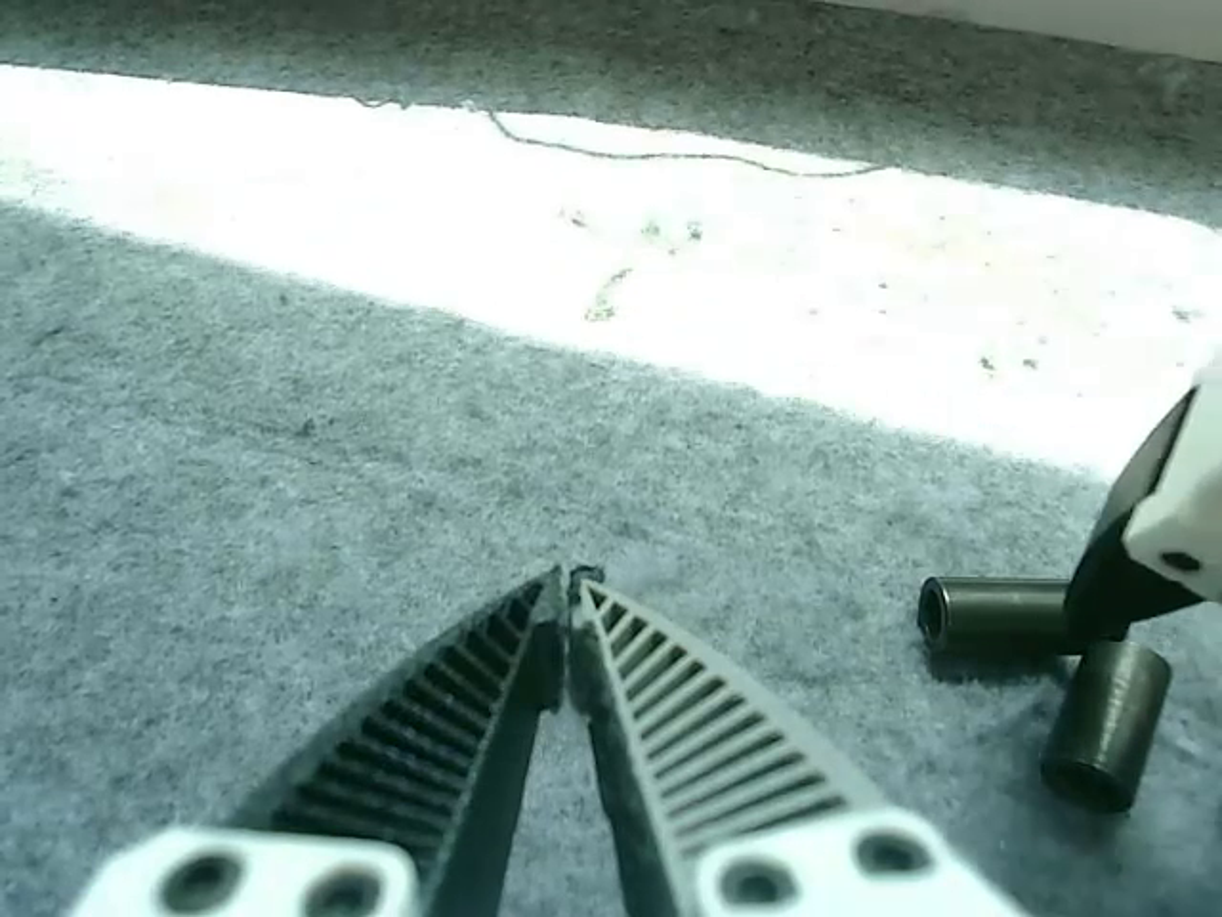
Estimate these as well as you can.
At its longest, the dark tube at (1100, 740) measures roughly 3.7 cm.
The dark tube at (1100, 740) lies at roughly 18.1 cm from the camera.
